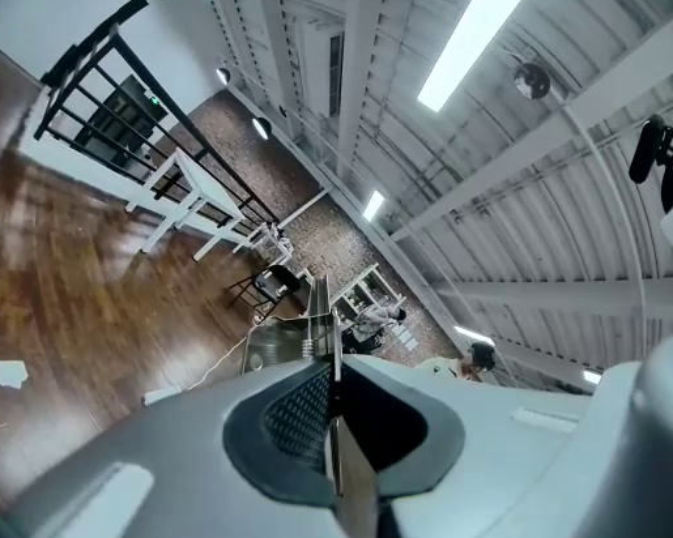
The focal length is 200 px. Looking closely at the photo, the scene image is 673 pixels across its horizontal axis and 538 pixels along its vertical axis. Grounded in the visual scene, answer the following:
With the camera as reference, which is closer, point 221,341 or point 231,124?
point 221,341

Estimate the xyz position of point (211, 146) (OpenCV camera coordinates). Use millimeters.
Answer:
(-1377, -1327, 1720)

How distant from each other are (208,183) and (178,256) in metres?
0.83

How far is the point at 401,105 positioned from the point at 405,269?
364.8cm

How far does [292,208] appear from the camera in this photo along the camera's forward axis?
191.53 inches

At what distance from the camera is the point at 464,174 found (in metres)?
1.94

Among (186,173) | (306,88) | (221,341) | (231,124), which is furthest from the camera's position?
(231,124)

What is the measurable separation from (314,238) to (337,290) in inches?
55.87

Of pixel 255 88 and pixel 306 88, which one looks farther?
pixel 255 88

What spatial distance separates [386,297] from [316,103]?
13.083ft

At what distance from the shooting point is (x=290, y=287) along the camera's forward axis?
2.25 metres

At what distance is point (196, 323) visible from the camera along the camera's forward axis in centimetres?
141.5

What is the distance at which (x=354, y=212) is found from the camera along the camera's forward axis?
4.84m

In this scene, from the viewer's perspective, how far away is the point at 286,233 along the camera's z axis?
4.80 metres

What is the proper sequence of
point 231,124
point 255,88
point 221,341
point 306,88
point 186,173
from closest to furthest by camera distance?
point 186,173 < point 221,341 < point 306,88 < point 255,88 < point 231,124

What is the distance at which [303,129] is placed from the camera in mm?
4654

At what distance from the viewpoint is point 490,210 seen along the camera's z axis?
6.437 ft

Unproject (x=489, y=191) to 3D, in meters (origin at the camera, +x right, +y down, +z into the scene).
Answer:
(1.719, -0.859, 1.790)

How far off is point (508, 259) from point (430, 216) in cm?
125.4

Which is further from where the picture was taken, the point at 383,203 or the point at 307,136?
the point at 307,136

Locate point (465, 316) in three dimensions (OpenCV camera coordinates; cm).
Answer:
(332.2, 125.4, 449.5)

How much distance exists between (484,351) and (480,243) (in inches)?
80.13

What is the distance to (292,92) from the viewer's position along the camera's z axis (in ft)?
10.75
